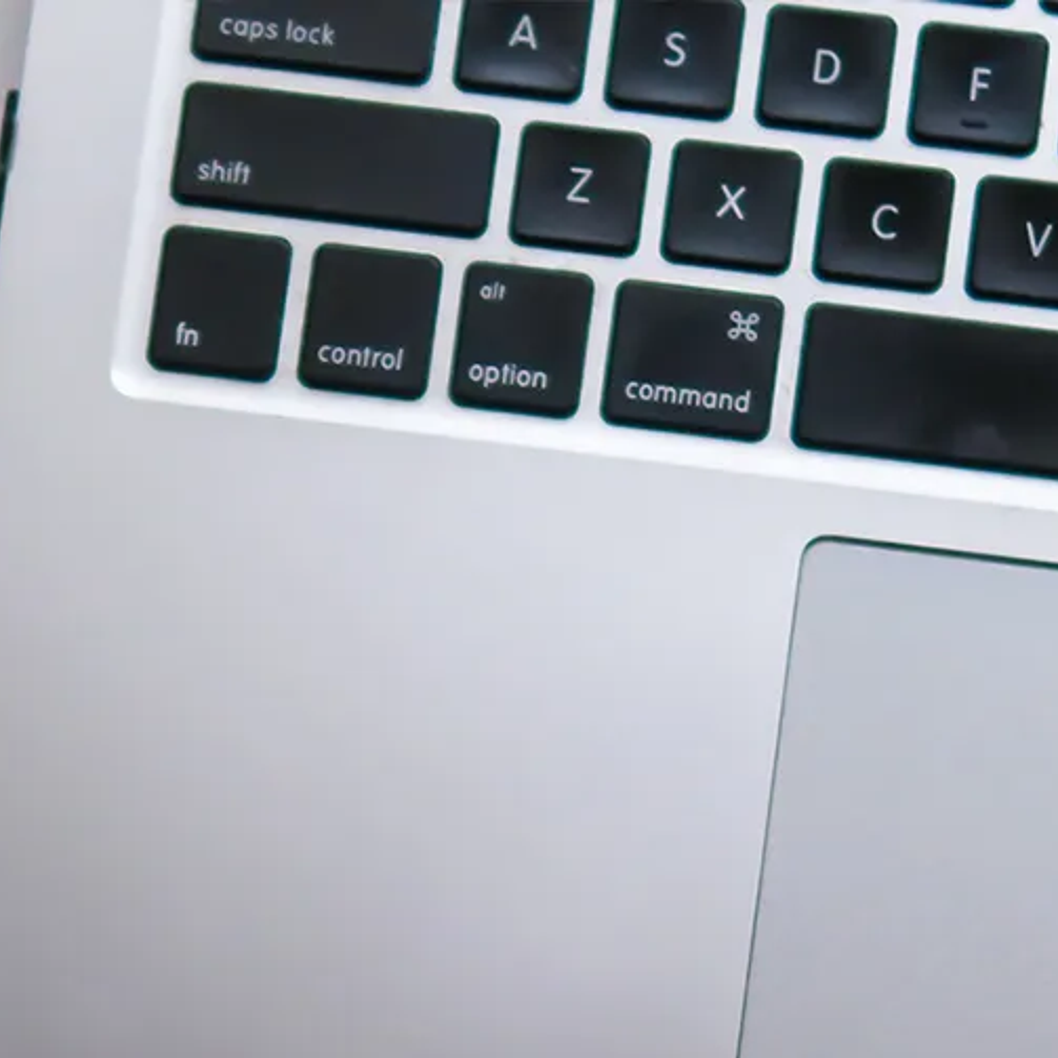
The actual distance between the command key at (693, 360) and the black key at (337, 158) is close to 2.0 inches.
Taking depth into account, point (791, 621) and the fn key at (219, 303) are 3.2 inches apart.
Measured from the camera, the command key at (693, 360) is 11.0 inches away.
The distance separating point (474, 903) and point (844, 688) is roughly 2.1 inches.
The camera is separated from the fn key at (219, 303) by 11.0 inches.
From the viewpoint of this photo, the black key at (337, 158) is 11.0 inches away.
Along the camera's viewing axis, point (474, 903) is 11.0 inches out.
